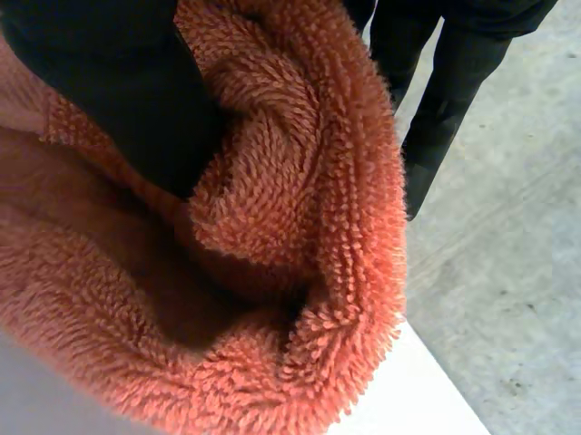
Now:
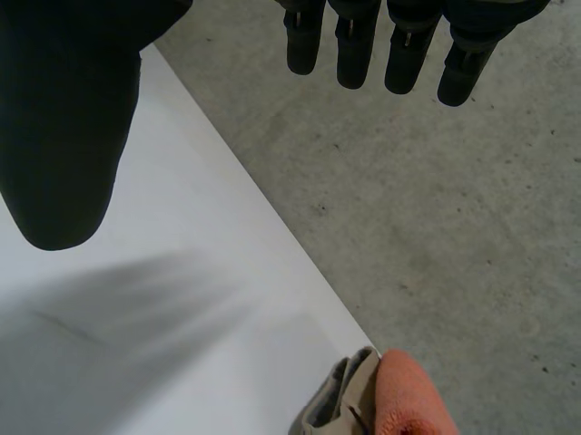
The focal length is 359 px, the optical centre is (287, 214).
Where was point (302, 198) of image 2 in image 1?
[486, 367]
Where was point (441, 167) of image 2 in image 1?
out of view
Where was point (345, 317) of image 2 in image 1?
out of view
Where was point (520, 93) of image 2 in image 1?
out of view
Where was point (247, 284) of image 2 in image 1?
out of view
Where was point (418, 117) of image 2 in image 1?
out of view
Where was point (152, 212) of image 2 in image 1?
out of view
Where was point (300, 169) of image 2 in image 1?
[482, 331]
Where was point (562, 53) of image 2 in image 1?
out of view
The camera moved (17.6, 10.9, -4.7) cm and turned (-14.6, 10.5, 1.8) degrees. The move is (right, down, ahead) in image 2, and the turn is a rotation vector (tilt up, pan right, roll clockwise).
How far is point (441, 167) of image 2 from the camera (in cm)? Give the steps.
Same point in image 1: out of view, so can't triangulate
Estimated depth ≈ 61.1 cm
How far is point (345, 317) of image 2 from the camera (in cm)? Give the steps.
Same point in image 1: out of view, so can't triangulate
Estimated depth ≈ 62.0 cm
